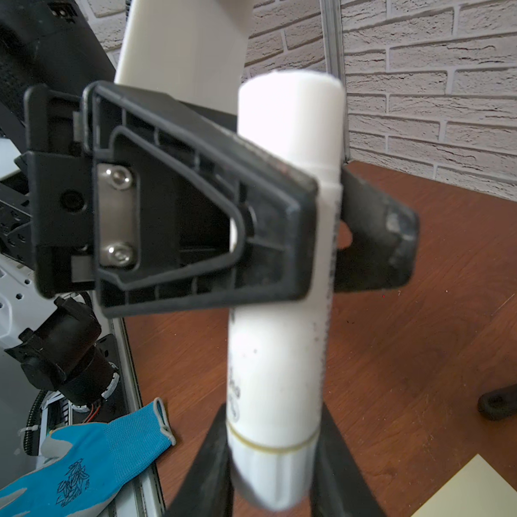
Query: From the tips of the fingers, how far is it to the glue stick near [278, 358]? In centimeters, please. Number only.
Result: 4.7
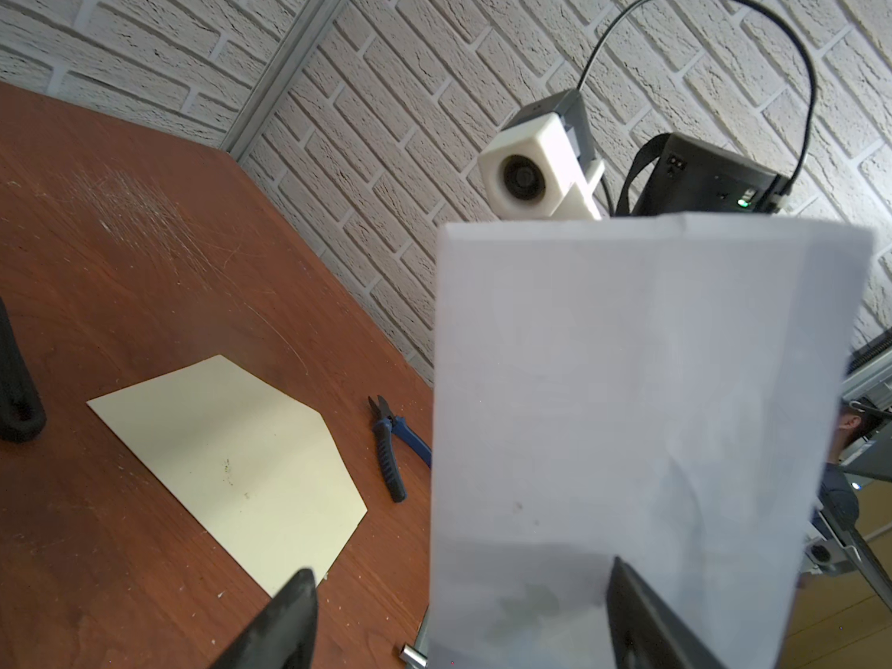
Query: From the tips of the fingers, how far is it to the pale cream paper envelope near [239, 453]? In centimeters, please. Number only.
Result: 34.2
